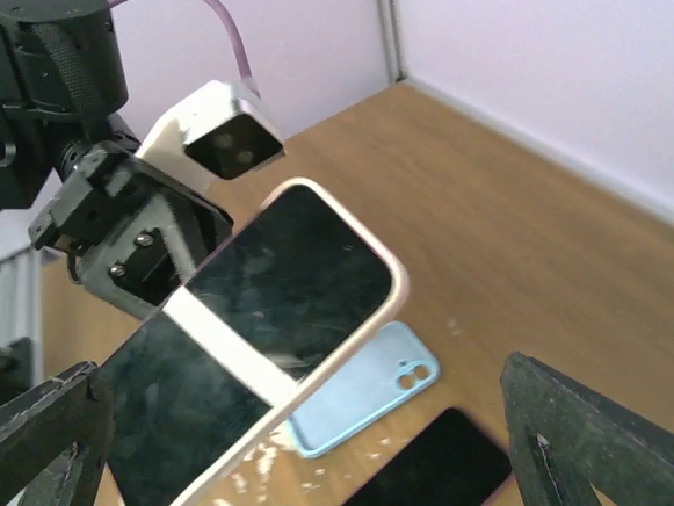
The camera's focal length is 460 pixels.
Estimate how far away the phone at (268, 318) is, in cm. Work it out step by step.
Real size ≈ 14.5 cm
Edges: (114, 474), (362, 225)
Apparent size = √((362 − 114)² + (474 − 225)²) = 351 px
Depth = focal length × real size / apparent size = 460 × 14.5 / 351 = 19.0 cm
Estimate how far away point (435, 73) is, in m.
0.779
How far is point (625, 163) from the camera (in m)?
0.521
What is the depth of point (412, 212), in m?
0.592
